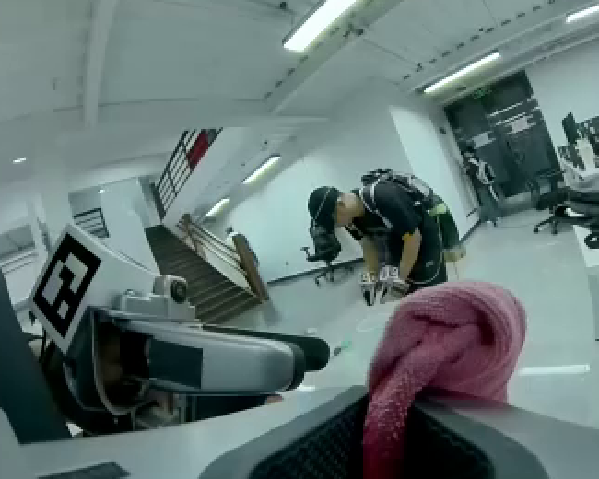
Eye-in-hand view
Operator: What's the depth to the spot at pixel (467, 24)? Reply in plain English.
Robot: That's 8.9 ft.
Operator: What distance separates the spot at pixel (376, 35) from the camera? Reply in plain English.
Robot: The spot at pixel (376, 35) sits about 9.0 ft away.
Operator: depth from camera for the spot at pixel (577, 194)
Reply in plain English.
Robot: I'd say 2.1 ft.
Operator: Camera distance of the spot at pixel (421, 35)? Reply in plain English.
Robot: It's roughly 9.5 ft from the lens.
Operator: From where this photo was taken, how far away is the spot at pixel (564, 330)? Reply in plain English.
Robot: Estimated at 3.8 ft.
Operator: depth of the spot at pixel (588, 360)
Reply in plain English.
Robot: Close to 2.8 ft.
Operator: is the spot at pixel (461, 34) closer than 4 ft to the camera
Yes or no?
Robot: No
